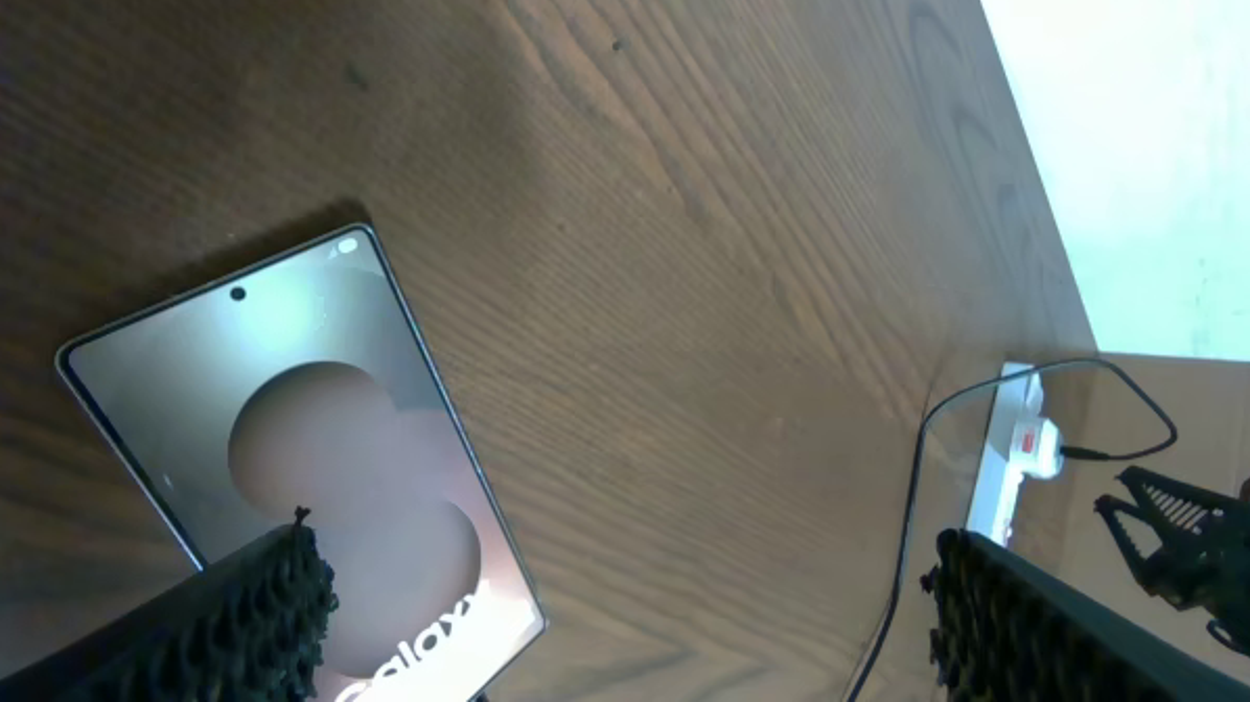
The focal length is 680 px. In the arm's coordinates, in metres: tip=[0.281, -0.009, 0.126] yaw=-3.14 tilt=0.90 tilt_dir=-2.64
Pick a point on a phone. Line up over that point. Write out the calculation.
Phone: at (262, 398)
Going straight down, the gripper lands at: (292, 427)
Offset right in the picture ≈ -0.007 m
Offset up in the picture ≈ 0.009 m
Picture right, in the arm's axes = (cos(yaw), sin(yaw)) = (cos(-3.14), sin(-3.14)) = (-1.000, -0.002)
Picture up, in the arm's axes = (-sin(yaw), cos(yaw)) = (0.002, -1.000)
Move = offset right × picture right + offset up × picture up = -0.007 × (-1.000, -0.002) + 0.009 × (0.002, -1.000) = (0.007, -0.009) m
Goal = tip + move = (0.281, -0.009) + (0.007, -0.009) = (0.288, -0.018) m
Distance to move = √(0.007² + (-0.009)²) = 0.011 m
Lined up before the move (within 0.02 m)? 0.011 < 0.02, so yes
